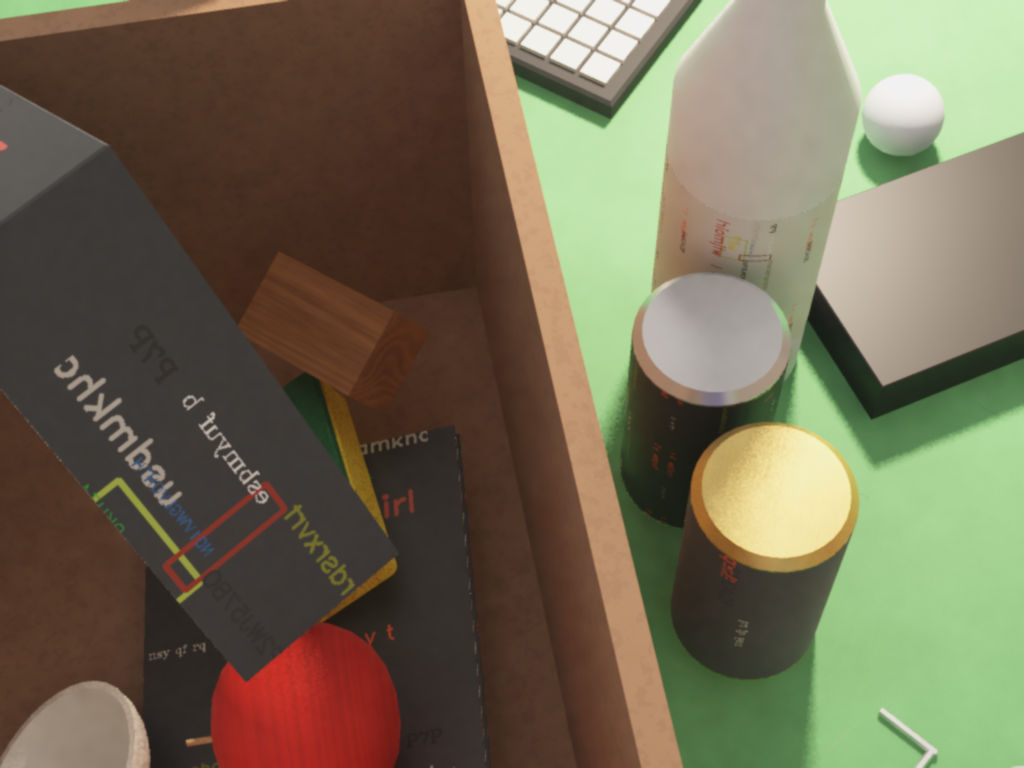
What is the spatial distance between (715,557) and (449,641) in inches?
4.78

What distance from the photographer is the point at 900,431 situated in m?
0.80

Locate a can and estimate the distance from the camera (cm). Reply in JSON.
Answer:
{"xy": [761, 548], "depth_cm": 63.1}

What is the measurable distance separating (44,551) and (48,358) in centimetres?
33.3

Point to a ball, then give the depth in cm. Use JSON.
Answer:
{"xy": [903, 115], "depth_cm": 85.0}

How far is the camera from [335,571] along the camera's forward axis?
0.52m

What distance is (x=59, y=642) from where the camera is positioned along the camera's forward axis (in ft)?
2.43

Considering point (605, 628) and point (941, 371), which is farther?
point (941, 371)

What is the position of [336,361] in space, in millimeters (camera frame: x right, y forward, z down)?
(-75, 706, -10)

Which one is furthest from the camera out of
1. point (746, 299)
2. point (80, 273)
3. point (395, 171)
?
point (395, 171)

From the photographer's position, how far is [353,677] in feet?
2.03

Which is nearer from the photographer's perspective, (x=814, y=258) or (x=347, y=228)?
(x=814, y=258)

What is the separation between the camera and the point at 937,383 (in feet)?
2.61

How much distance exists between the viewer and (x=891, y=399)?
0.79 meters

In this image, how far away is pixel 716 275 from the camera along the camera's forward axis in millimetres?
697

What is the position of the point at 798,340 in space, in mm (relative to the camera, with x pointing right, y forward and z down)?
(137, 788, -21)

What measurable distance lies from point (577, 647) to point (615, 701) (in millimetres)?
95

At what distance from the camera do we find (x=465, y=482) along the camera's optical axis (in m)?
0.78

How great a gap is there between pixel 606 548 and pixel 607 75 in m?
0.43
